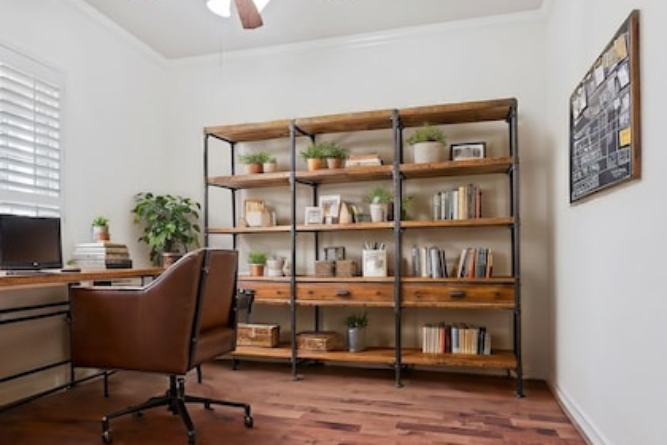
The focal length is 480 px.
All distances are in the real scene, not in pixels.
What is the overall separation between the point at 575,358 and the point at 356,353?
1398 mm

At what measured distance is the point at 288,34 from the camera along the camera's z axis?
3797mm

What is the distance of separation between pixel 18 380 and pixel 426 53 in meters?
3.51

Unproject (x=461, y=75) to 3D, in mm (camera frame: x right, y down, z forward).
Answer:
(936, -1070, 3664)

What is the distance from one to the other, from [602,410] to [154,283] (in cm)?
203

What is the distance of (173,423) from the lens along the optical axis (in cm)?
239

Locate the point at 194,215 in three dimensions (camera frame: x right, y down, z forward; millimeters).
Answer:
(-1172, -52, 4030)

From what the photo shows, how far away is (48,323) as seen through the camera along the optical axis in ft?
9.61

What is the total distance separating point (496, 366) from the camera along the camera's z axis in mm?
3012

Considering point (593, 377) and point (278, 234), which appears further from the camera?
point (278, 234)

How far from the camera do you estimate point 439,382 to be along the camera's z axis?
10.6ft

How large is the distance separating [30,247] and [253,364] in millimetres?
1813

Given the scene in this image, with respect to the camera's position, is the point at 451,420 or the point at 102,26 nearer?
the point at 451,420

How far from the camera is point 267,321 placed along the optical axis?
12.6 feet

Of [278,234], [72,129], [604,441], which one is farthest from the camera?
[278,234]

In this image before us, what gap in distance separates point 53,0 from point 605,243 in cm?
343

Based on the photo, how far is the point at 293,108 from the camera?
13.0ft

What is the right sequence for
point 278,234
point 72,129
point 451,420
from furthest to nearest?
point 278,234
point 72,129
point 451,420

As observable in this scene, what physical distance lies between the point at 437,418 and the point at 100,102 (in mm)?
3090

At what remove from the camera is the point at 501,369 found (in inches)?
133

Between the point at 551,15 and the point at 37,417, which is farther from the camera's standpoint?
the point at 551,15

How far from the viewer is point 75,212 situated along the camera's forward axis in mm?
3189

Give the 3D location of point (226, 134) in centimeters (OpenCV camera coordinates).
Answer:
(-84, -68, 380)
